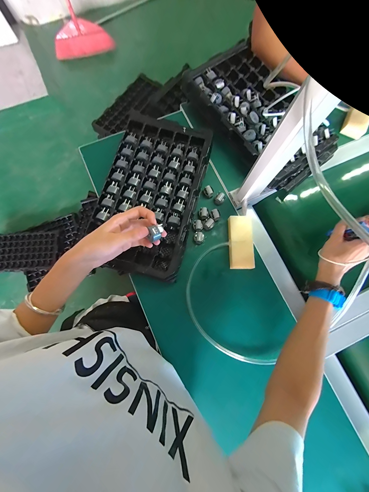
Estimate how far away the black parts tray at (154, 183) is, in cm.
42.7
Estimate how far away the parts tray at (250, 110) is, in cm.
47.8
